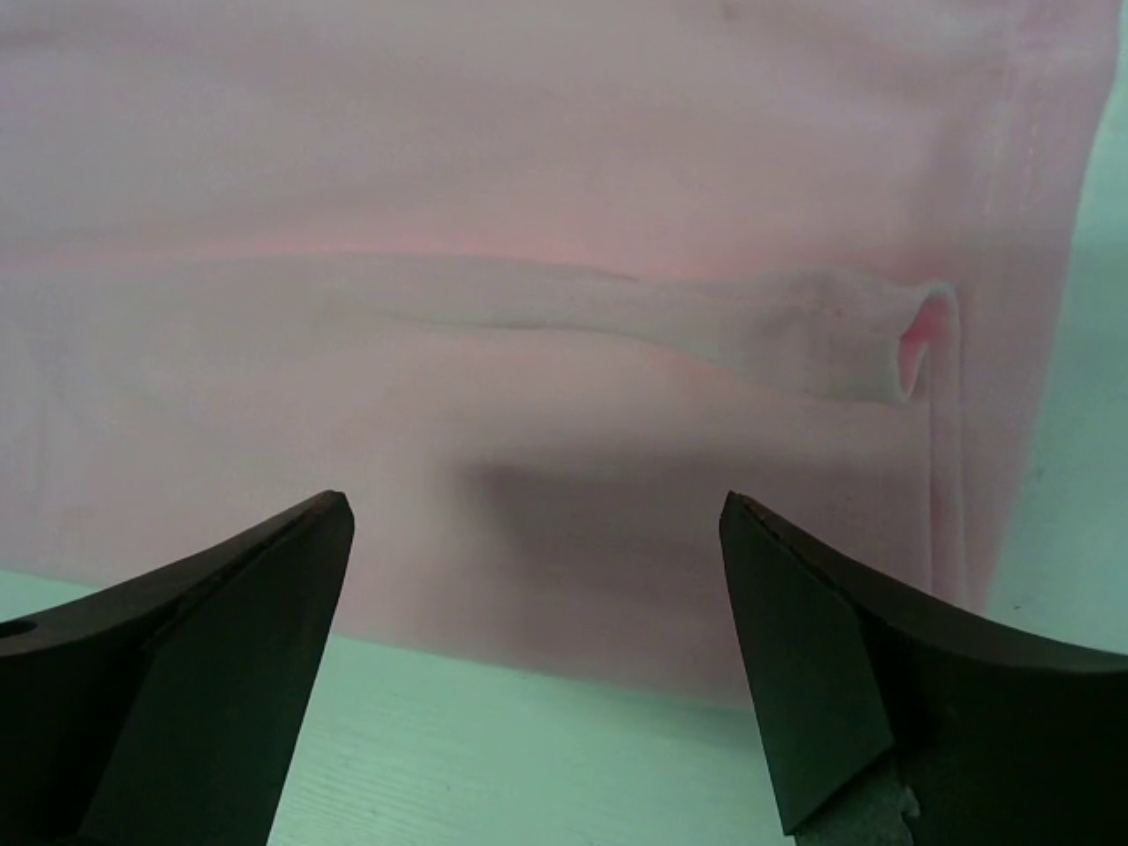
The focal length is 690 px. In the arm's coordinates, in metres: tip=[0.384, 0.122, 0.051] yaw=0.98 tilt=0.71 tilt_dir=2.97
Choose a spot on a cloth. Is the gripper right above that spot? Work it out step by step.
Cloth: pixel (531, 274)
Going straight down, the gripper lands at: (588, 463)
Offset right in the picture ≈ -0.015 m
Offset up in the picture ≈ 0.049 m
Picture right, in the arm's axes = (cos(yaw), sin(yaw)) = (cos(0.98), sin(0.98)) = (0.557, 0.830)
Picture up, in the arm's axes = (-sin(yaw), cos(yaw)) = (-0.830, 0.557)
Move = offset right * picture right + offset up * picture up = -0.015 * (0.557, 0.830) + 0.049 * (-0.830, 0.557) = (-0.049, 0.015) m
Goal = tip + move = (0.384, 0.122) + (-0.049, 0.015) = (0.335, 0.137) m
Distance to move = sqrt((-0.049)^2 + 0.015^2) = 0.051 m
Lined up (within 0.02 m)? 0.051 >= 0.02, so no
